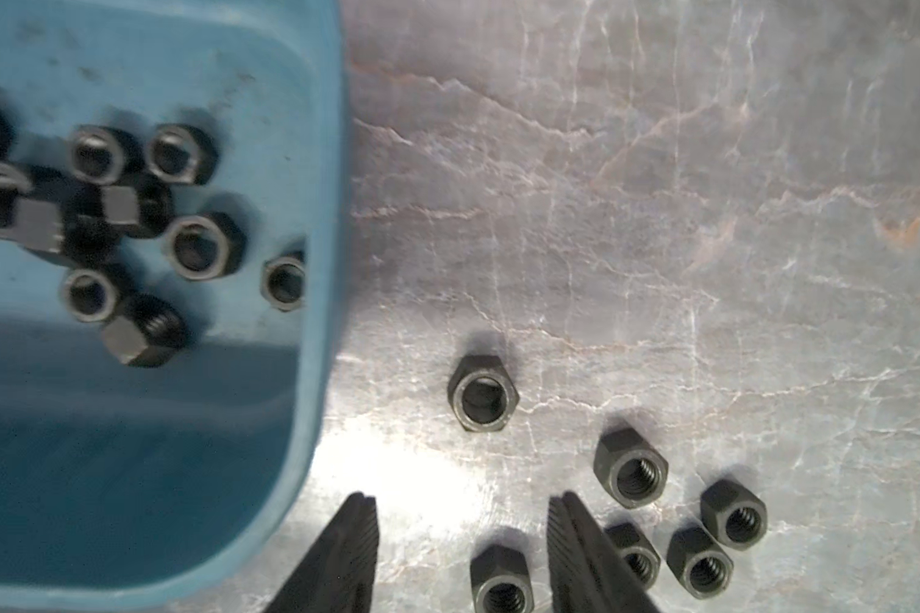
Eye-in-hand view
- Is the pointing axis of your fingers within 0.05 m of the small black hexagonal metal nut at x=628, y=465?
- nope
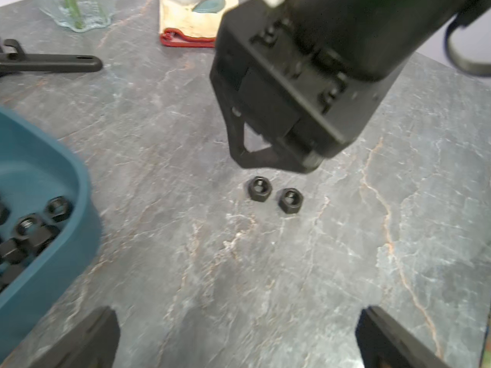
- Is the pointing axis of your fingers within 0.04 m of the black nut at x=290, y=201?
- nope
